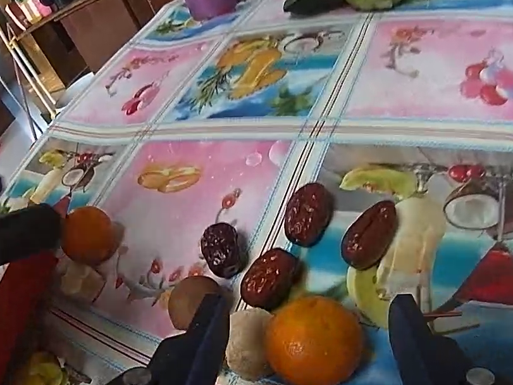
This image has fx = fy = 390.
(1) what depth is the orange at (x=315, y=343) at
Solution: ~0.119 meters.
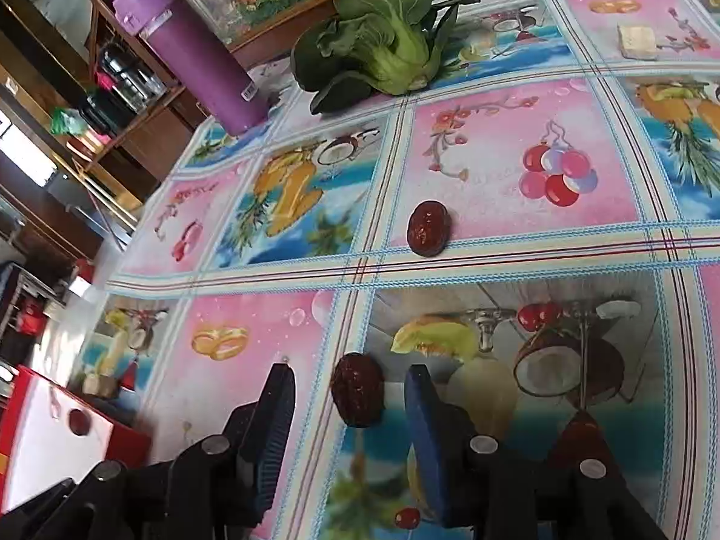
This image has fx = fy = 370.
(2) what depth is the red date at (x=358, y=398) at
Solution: ~0.137 meters.
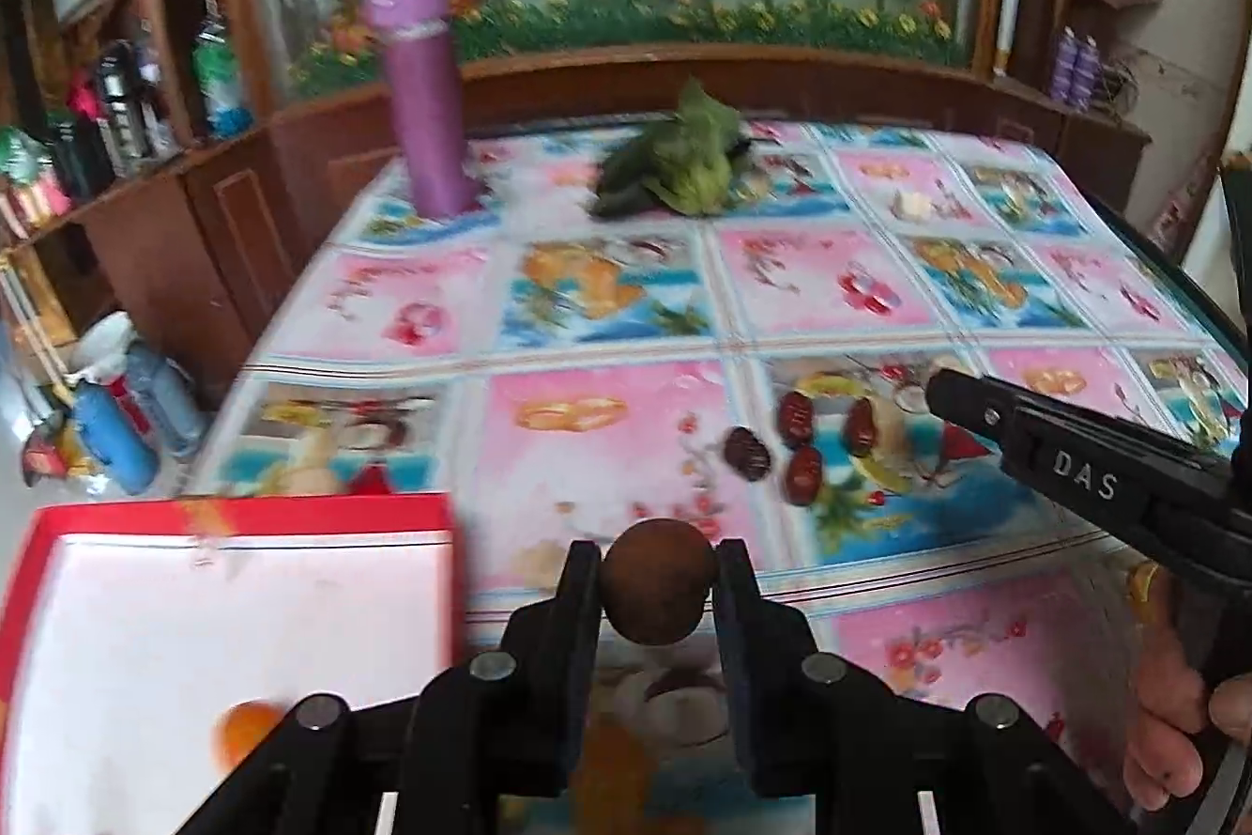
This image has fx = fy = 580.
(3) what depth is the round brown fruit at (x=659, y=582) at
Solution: ~0.108 meters.
